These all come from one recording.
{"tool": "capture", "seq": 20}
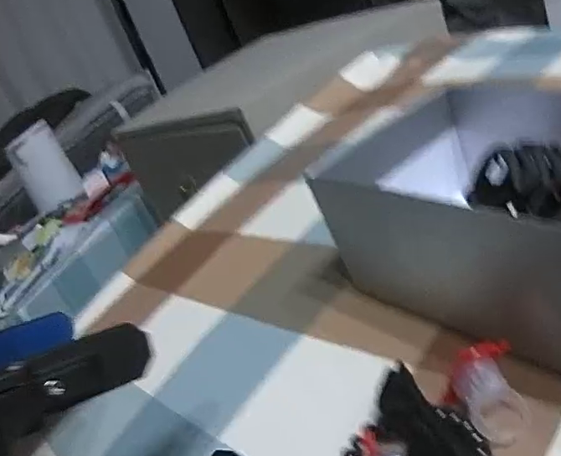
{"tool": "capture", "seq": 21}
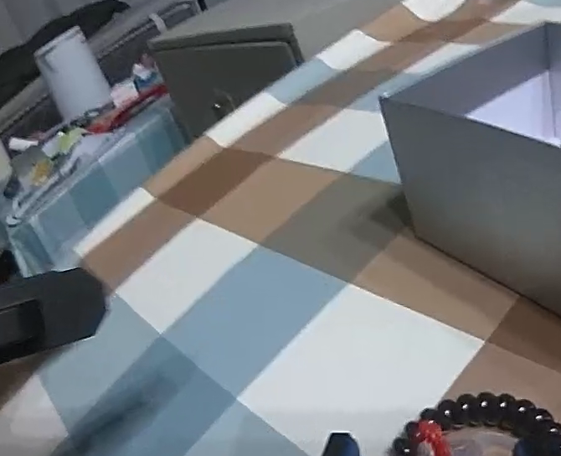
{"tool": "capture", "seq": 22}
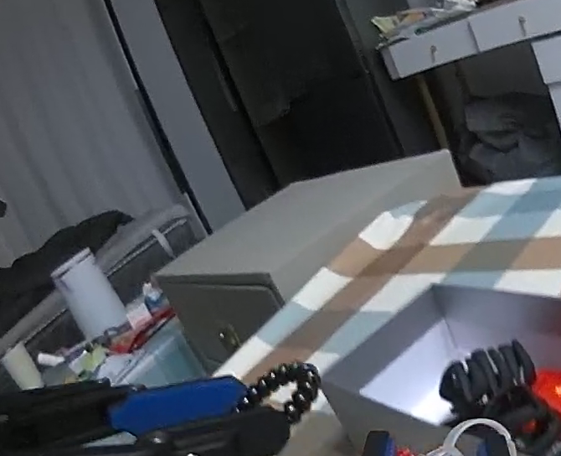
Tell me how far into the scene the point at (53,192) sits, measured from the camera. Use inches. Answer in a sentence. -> The range from the camera to the point at (53,192) is 122.5 in.
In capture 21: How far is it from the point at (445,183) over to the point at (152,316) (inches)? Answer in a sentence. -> The distance separating the point at (445,183) and the point at (152,316) is roughly 5.9 in.
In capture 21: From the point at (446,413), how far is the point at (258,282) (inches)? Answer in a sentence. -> In the real scene, the point at (446,413) and the point at (258,282) are separated by 4.5 in, point to point.
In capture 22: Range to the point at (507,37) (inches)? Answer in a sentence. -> From where the picture was taken, the point at (507,37) is about 61.2 in away.
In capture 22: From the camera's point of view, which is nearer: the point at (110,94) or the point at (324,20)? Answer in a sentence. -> Looking at the point at (110,94) and the point at (324,20), the camera sits closer to the point at (324,20).
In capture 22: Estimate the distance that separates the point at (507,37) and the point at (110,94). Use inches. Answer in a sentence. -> The vector from the point at (507,37) to the point at (110,94) has a length of 104.4 in.
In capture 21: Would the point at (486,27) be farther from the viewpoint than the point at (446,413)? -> Yes
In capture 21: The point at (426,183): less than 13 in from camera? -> Yes
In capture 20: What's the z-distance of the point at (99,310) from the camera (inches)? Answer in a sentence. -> The point at (99,310) has a depth from the camera of 14.6 in.
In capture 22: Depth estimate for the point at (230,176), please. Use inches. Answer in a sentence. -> From where the picture was taken, the point at (230,176) is about 123.3 in away.
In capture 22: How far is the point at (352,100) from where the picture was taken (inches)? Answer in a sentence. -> The point at (352,100) appears at a camera distance of 85.2 in.
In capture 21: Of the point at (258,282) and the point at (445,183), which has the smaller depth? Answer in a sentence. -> In the comparison between the point at (258,282) and the point at (445,183), the closer to the camera is the point at (445,183).
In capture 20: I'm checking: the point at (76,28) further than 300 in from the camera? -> No
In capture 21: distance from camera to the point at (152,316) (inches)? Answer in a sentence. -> Looking through the camera, the point at (152,316) is about 9.5 in away.
